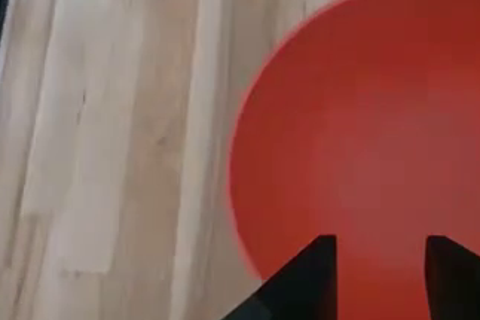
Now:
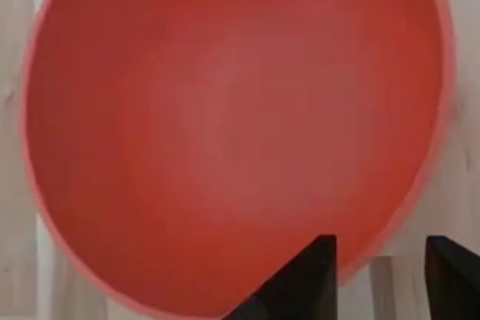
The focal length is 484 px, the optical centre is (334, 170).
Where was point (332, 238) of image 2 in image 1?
on the gripper
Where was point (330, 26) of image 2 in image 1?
[474, 112]
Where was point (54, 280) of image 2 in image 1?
[187, 305]
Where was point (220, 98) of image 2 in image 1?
[367, 162]
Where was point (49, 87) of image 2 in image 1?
[248, 142]
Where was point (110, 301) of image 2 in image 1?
out of view
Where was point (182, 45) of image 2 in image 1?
[343, 115]
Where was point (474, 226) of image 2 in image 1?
out of view
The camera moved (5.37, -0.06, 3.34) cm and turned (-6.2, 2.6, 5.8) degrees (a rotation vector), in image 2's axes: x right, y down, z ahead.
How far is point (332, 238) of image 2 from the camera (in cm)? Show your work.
Match in image 1: it moves with the camera, so can't triangulate
Depth by eye ≈ 10.3 cm
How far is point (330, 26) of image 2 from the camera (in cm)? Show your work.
Match in image 1: (474, 112)
Lens distortion: small
Without the rotation = (474, 112) rotated by (6.2, -2.6, -5.8) degrees = (444, 46)
Parallax in x = 444 - 330 = 114 px
Pixels from centre = 444 - 334 = 110 px
Depth = (focal length * move right - pixels from centre * move ahead) / parallax = (484 * 5.37 - 110 * 3.34) / 114 = (2599.08 - 367.4) / 114 = 2231.68 / 114 = 19.6 cm
